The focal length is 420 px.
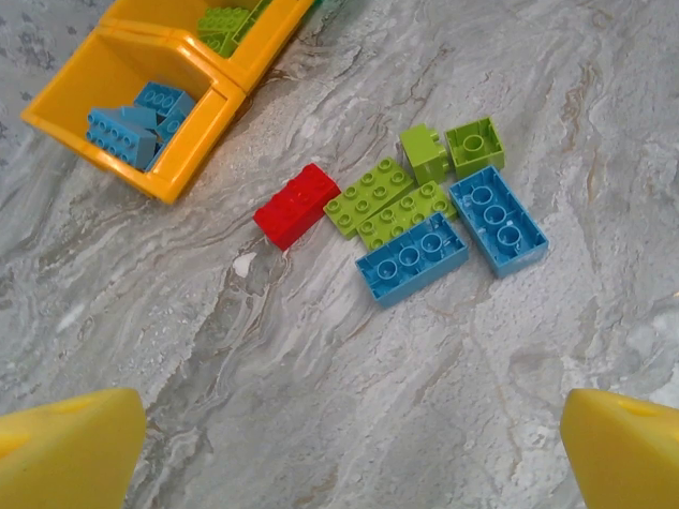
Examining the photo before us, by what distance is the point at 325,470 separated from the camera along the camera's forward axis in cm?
24.9

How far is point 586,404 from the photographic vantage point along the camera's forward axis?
0.08 m

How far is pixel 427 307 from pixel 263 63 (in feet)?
0.87

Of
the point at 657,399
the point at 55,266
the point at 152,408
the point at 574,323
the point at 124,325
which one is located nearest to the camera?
the point at 657,399

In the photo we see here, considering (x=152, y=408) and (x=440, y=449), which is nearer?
(x=440, y=449)

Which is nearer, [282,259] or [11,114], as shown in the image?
[282,259]

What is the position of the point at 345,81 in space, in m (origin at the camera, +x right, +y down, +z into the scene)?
(0.006, -0.154, 0.374)

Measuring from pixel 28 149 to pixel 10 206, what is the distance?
85 mm

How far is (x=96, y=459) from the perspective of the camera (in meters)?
0.08

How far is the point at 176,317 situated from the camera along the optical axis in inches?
13.21

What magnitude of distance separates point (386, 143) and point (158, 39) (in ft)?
0.72

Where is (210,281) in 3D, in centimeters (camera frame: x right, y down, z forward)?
(-10.3, 2.1, 33.8)

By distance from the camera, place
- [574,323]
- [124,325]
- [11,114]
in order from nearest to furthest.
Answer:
[574,323] → [124,325] → [11,114]

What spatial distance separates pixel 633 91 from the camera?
0.27 meters

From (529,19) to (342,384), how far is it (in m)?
0.31

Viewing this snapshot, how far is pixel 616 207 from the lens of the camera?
0.25m

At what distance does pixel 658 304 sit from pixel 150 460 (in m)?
0.33

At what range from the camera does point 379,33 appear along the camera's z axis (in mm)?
383

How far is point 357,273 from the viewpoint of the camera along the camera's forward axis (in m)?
0.29

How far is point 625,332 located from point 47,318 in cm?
45.7

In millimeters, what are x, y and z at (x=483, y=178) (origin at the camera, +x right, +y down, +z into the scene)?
(92, -49, 268)

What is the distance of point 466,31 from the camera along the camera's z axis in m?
0.35
